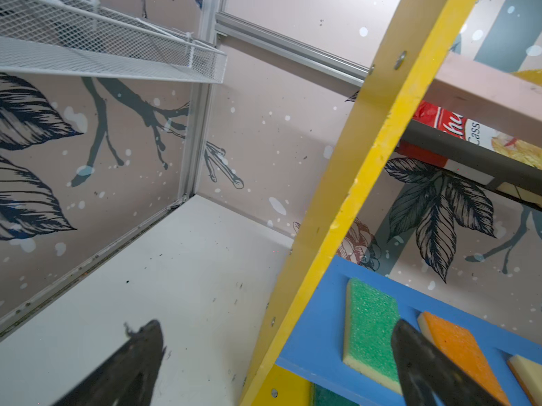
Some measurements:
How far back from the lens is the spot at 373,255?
About 66.2 centimetres from the camera.
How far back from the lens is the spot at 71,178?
About 37.6 centimetres from the camera.
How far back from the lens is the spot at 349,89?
About 52.2 centimetres from the camera.
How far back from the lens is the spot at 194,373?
About 33.5 centimetres from the camera.
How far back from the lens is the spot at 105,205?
About 46.4 centimetres from the camera.
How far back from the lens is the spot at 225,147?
About 65.4 centimetres from the camera.
